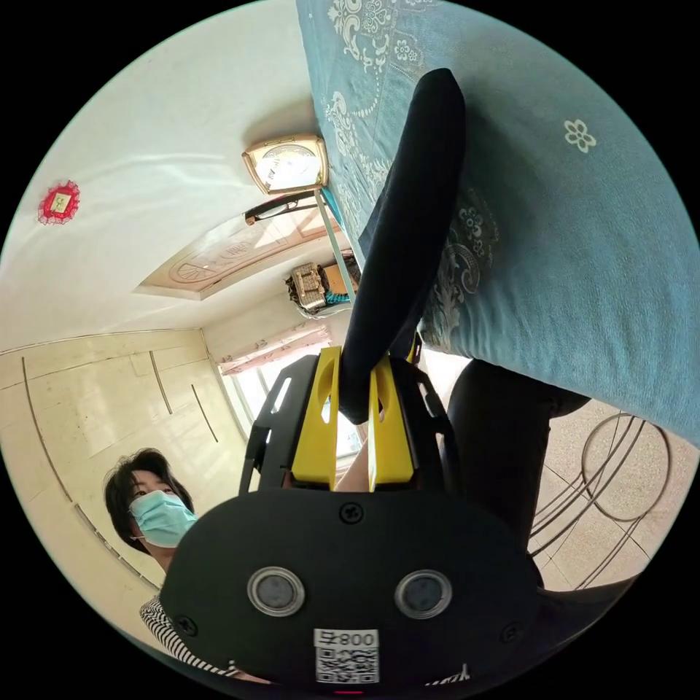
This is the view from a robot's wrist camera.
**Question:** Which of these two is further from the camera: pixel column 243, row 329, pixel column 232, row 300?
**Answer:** pixel column 243, row 329

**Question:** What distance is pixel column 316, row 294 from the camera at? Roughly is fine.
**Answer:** about 2.6 meters

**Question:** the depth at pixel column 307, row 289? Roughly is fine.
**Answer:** about 2.6 meters

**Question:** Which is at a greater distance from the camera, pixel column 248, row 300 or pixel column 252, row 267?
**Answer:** pixel column 248, row 300

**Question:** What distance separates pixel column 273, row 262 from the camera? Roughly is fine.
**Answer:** about 2.3 meters

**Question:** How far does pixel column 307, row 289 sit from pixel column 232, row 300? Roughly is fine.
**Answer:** about 1.4 meters

